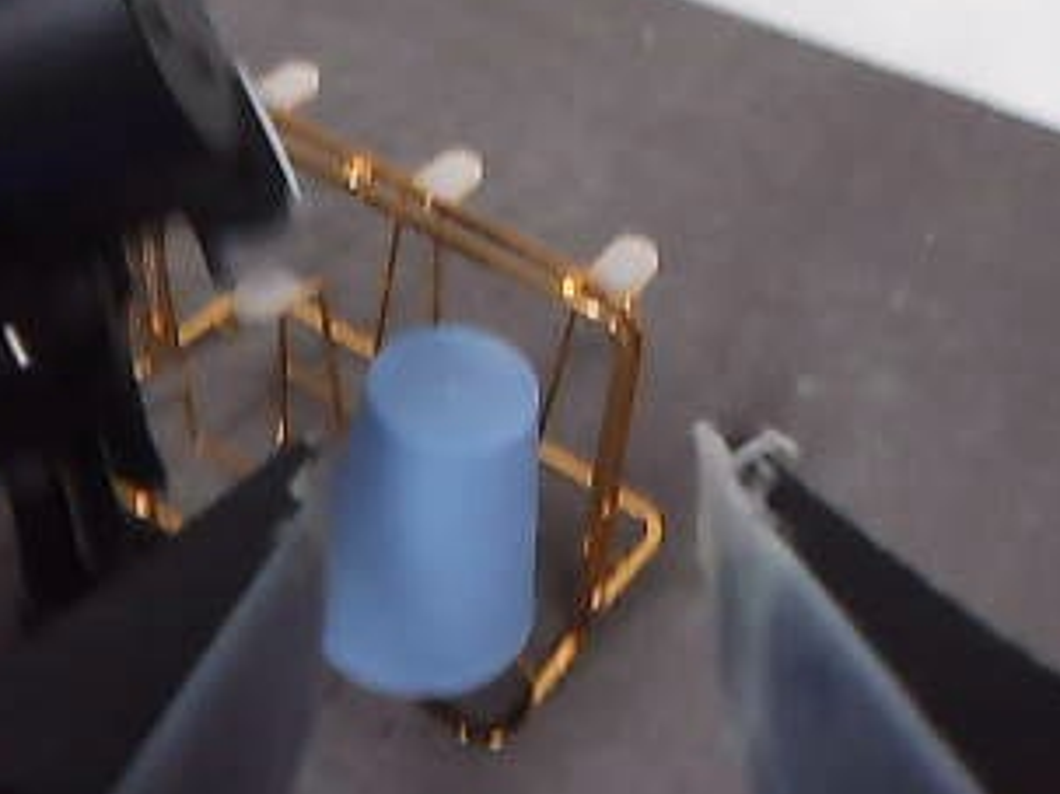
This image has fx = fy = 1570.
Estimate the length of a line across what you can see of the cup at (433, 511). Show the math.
Actual size ≈ 12.7 cm
Endpoints: (427, 695), (440, 328)
Apparent size = √((440 − 427)² + (695 − 328)²) = 367 px
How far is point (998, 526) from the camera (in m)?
0.665
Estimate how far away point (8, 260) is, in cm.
33.5
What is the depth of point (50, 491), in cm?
39.2
